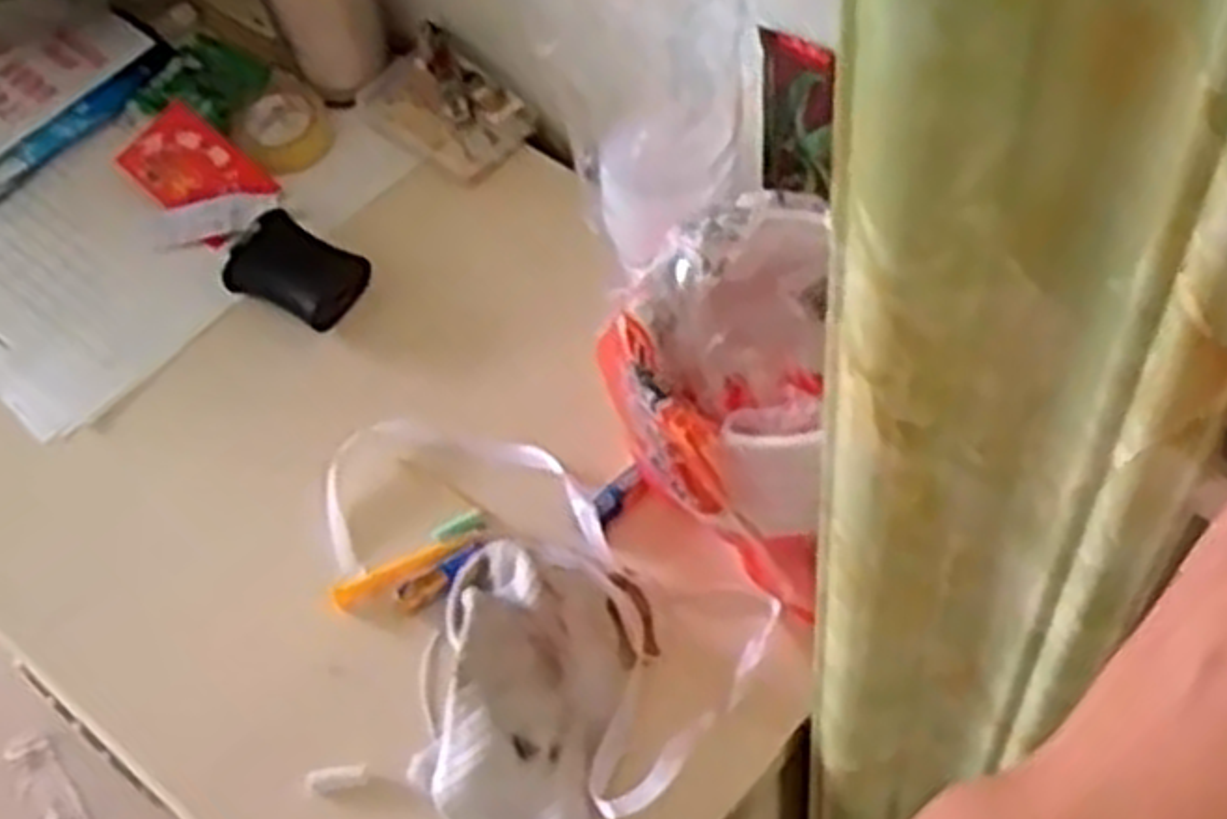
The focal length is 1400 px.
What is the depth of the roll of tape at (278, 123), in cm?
83.2
